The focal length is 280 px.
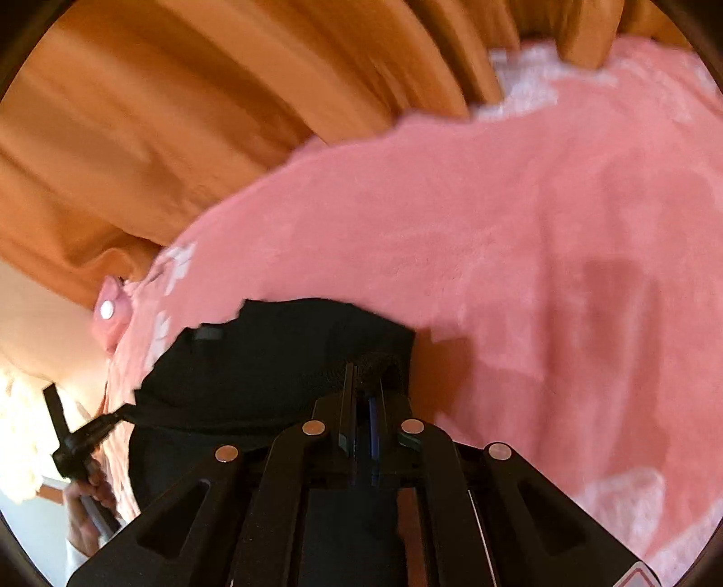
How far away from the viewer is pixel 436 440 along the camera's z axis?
0.239 feet

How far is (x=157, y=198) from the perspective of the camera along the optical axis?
351 mm

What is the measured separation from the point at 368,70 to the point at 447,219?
19.9 centimetres

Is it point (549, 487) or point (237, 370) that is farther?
point (237, 370)

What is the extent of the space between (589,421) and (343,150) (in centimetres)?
35.4

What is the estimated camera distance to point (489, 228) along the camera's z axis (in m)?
0.179

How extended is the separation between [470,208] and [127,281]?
727 millimetres

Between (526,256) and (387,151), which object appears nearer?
(526,256)

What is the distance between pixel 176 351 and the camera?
292mm

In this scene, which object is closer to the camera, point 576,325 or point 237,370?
point 576,325

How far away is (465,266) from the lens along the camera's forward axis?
177 mm

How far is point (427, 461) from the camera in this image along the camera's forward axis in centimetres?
6.5

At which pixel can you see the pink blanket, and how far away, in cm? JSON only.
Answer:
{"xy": [519, 248], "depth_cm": 16.2}

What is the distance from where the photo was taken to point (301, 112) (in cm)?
26.4

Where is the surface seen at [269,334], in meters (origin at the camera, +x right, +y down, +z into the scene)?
(-0.082, 0.026, 0.234)

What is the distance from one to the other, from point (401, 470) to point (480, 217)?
178 millimetres

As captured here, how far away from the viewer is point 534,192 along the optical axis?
0.169 meters

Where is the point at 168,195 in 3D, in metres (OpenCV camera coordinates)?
(-0.325, -0.182, 0.357)
